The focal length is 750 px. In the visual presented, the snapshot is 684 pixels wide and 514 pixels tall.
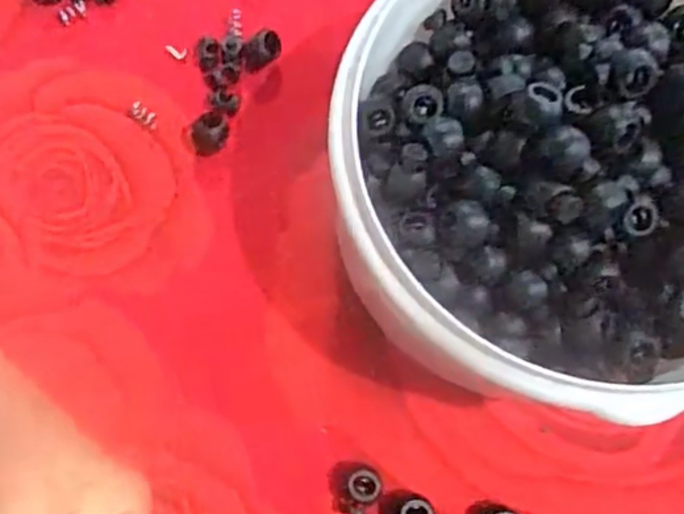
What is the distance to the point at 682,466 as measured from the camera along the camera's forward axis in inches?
11.61

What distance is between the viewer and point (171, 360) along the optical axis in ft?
0.920

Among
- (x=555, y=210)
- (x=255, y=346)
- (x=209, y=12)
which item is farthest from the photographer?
(x=209, y=12)

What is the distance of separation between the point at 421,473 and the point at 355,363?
0.048m

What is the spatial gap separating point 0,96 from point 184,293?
0.373ft

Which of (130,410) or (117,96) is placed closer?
(130,410)

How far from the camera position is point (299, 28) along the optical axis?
0.333 metres

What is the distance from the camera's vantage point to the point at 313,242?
11.89 inches

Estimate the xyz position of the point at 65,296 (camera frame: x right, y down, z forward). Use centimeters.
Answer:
(-10.8, 1.5, 28.1)

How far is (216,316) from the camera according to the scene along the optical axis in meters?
0.288

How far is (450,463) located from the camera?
286 millimetres

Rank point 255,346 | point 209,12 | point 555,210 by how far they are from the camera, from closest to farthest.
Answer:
point 555,210
point 255,346
point 209,12

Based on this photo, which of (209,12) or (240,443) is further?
(209,12)

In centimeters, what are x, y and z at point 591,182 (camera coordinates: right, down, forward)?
(7.7, -2.2, 25.6)

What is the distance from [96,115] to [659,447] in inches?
10.08

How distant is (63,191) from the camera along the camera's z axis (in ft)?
0.969

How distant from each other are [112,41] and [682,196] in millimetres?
225

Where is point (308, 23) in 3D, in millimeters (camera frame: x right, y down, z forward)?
(-16, -98, 335)

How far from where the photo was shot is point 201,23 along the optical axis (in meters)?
0.331

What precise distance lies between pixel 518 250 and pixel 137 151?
15.4 cm

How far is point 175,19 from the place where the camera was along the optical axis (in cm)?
32.8

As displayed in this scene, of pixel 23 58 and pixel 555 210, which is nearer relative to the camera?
pixel 555 210

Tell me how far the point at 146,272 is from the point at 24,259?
0.049m
